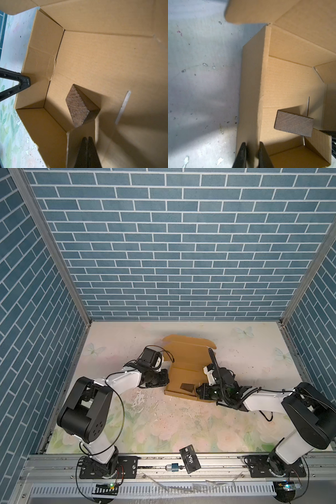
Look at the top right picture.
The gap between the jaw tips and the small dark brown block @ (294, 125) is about 95 millimeters.
